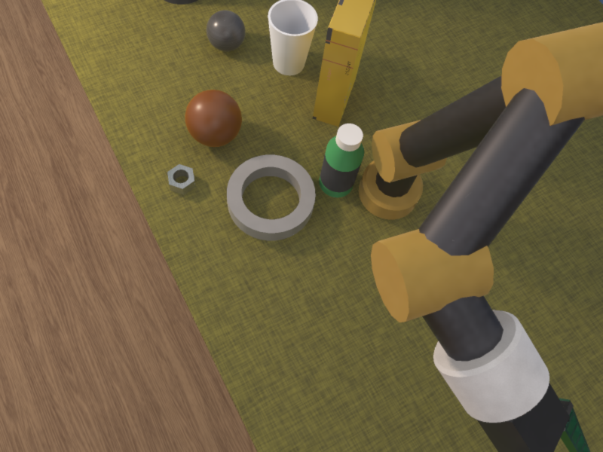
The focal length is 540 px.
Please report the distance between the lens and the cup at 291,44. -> 29.0 inches
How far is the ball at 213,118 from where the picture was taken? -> 26.8 inches
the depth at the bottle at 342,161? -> 25.6 inches
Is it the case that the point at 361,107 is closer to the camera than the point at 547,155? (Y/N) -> N
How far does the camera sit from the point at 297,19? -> 30.3 inches
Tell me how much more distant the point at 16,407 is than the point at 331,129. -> 20.2 inches
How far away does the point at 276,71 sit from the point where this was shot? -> 31.7 inches
